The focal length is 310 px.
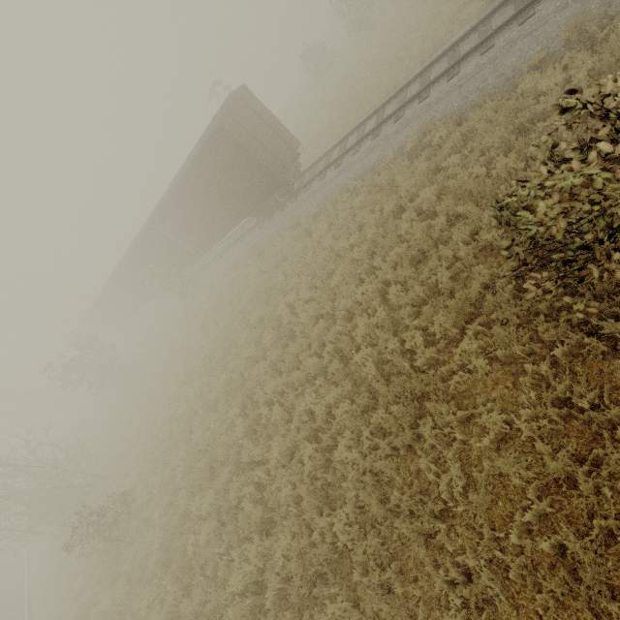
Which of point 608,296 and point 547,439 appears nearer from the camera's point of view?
point 547,439

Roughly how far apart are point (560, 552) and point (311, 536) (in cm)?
424

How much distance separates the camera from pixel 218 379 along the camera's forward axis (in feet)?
43.2

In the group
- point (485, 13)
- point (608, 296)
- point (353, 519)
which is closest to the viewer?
point (608, 296)

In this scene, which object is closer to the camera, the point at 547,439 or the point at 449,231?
the point at 547,439

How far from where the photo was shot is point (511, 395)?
16.4ft

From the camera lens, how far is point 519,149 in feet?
22.9

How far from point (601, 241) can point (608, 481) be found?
2.91 meters

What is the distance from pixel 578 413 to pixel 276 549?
5827mm

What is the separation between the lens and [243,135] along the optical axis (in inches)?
539

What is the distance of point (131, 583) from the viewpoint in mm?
10352

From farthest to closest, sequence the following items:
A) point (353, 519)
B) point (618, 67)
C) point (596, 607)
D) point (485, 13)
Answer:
point (485, 13)
point (618, 67)
point (353, 519)
point (596, 607)

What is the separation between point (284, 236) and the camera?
48.2 ft

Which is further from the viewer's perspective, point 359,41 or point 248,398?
point 359,41

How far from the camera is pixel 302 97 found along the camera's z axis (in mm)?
32062

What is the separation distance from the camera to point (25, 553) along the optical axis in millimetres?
22297

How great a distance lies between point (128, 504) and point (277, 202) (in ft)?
51.1

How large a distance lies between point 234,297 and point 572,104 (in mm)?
15125

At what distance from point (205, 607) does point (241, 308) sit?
10475mm

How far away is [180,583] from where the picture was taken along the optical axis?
8031mm

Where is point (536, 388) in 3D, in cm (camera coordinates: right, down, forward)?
(349, 122, 479)

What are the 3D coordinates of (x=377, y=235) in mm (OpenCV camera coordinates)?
(2063, -2271, 9500)

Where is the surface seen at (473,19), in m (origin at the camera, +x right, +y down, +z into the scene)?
(6.14, -10.91, 11.66)
